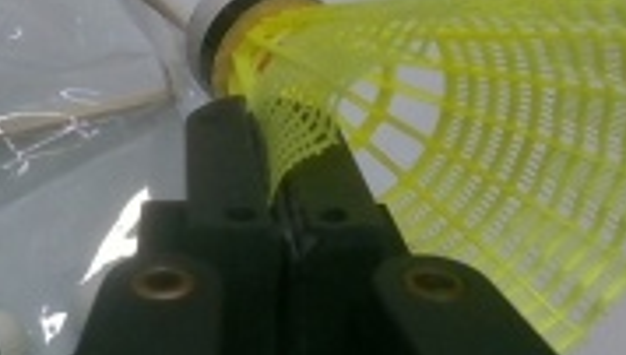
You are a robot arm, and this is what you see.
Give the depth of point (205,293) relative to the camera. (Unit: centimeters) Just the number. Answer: 7.2
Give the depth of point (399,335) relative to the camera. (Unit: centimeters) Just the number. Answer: 7.0
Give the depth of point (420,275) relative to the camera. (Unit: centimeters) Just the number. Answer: 7.8
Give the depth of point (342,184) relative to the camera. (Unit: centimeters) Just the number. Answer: 9.4
